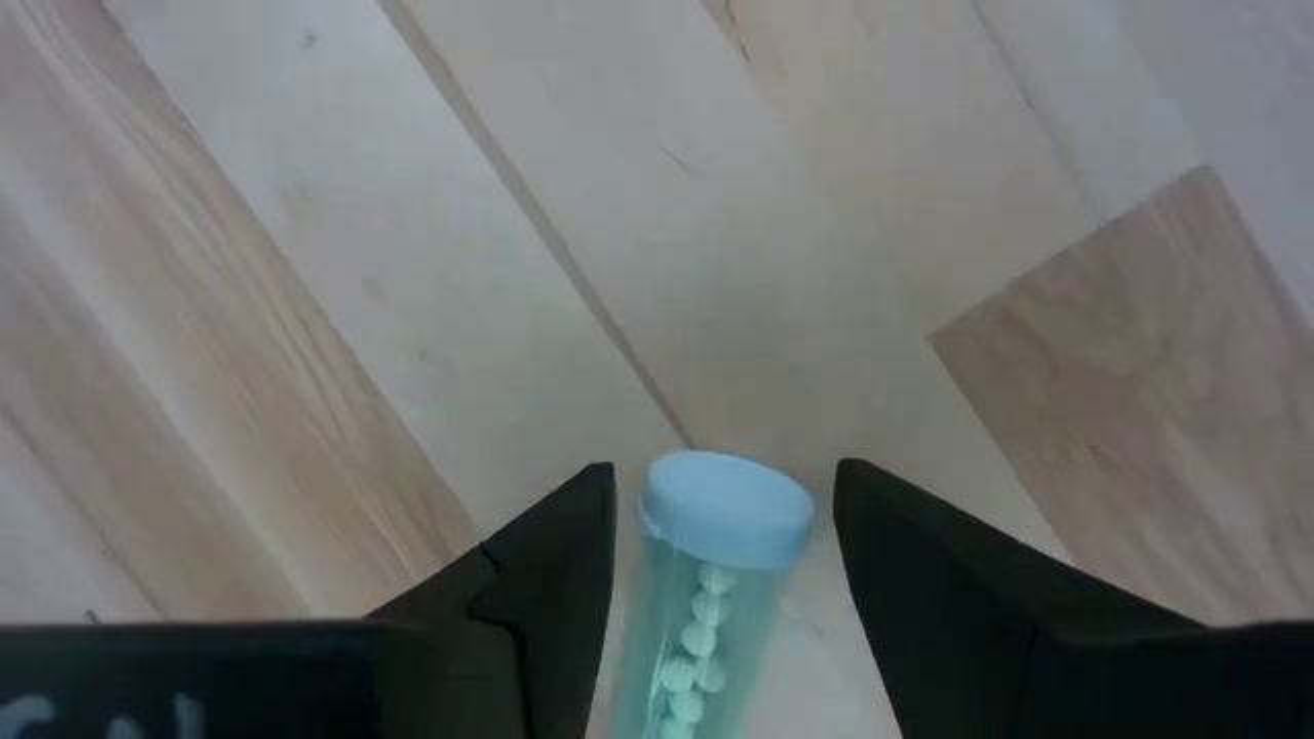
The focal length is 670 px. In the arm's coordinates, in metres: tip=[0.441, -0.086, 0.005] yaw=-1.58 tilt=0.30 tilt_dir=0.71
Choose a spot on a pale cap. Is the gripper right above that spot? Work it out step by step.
Pale cap: pixel (727, 510)
Going straight down, the gripper lands at: (725, 491)
Gap right in the image ≈ 0.001 m
Gap up in the image ≈ 0.000 m
Image right, in the arm's axes = (cos(yaw), sin(yaw)) = (cos(-1.58), sin(-1.58)) = (-0.009, -1.000)
Image up, in the arm's axes = (-sin(yaw), cos(yaw)) = (1.000, -0.009)
Move = gap right × image right + gap up × image up = 0.001 × (-0.009, -1.000) + 0.000 × (1.000, -0.009) = (0.000, -0.001) m
Target = tip + move = (0.441, -0.086) + (0.000, -0.001) = (0.441, -0.087) m
Length of the move = √(0.000² + (-0.001)²) = 0.001 m
Lined up (within 0.02 m)? 0.001 < 0.02, so yes
